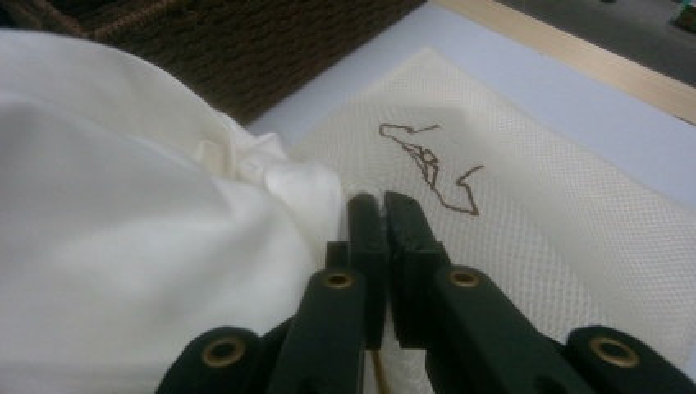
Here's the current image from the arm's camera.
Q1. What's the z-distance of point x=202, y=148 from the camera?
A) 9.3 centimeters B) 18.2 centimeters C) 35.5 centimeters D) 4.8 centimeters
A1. B

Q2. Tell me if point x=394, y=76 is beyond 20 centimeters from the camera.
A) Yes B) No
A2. A

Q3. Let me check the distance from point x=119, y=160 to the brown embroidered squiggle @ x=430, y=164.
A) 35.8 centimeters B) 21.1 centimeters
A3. B

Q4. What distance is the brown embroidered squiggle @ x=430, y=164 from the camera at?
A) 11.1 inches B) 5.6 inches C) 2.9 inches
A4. A

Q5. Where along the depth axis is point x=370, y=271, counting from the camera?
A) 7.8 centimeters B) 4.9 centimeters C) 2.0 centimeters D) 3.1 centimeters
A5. A

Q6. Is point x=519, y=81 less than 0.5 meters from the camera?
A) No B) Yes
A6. B

